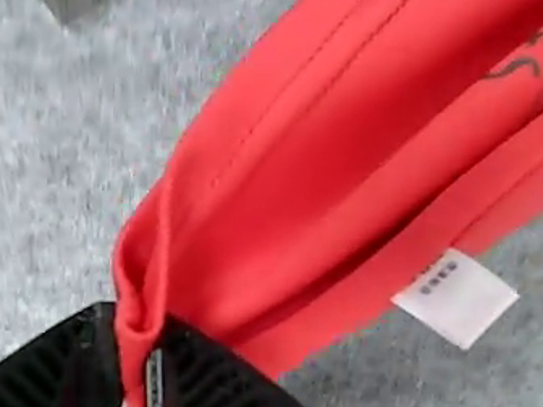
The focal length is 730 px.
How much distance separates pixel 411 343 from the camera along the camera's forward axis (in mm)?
255

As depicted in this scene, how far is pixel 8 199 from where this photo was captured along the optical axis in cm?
21.4

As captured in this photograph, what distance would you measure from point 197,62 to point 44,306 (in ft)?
0.306

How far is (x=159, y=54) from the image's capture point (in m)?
0.203

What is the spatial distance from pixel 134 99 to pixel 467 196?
0.092 metres

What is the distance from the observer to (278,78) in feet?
0.522

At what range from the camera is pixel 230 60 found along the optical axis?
20.8 centimetres

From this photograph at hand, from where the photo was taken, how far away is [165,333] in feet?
0.406

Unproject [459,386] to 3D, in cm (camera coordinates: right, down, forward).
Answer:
(6.3, 6.3, 26.6)

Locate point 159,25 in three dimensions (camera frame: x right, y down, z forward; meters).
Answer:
(-0.031, -0.049, 0.200)

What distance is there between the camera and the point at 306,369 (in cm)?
25.4

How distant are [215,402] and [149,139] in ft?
0.405

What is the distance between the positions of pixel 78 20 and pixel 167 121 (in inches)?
1.51

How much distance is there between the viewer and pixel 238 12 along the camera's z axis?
0.202 m

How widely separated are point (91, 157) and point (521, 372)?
163 mm

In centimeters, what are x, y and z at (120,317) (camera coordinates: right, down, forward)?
(-2.6, 2.0, 12.4)

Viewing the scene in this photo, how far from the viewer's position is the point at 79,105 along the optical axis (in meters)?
0.206
